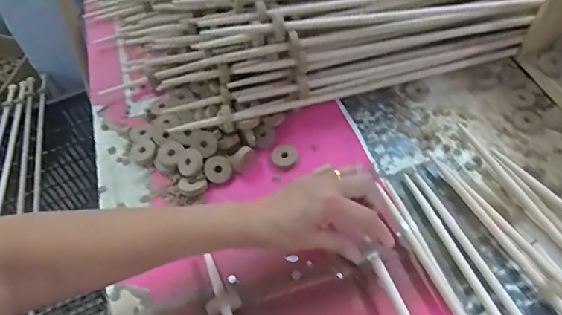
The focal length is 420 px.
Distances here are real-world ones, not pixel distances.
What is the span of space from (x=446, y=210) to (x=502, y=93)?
8.76 inches

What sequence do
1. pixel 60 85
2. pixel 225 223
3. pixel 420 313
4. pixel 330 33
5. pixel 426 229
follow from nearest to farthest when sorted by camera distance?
pixel 225 223 < pixel 420 313 < pixel 426 229 < pixel 330 33 < pixel 60 85

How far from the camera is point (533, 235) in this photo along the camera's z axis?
1.577ft

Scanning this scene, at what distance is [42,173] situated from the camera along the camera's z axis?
3.756ft

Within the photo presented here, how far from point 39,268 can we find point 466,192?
1.509ft

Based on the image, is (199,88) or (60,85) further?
(60,85)

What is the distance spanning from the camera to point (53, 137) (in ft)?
3.609

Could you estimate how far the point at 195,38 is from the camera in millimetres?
583

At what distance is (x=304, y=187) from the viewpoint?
432 mm

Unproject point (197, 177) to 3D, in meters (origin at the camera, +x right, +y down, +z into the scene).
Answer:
(-0.105, 0.025, 0.534)

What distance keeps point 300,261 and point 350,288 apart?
6.3 centimetres

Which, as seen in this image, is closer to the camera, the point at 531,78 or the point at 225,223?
the point at 225,223

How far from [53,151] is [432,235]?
1.013 meters

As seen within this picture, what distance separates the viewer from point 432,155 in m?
0.558

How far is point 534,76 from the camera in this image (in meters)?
0.606

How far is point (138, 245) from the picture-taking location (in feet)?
1.202

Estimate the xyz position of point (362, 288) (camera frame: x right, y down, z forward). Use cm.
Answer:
(8.8, 14.2, 45.8)

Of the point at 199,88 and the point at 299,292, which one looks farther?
the point at 199,88

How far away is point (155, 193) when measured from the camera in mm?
546

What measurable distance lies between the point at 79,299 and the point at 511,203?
0.817 m

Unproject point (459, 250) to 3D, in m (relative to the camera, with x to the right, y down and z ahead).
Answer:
(0.201, 0.105, 0.475)

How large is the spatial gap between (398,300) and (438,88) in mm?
329

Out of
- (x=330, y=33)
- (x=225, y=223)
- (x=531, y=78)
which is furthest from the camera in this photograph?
(x=531, y=78)
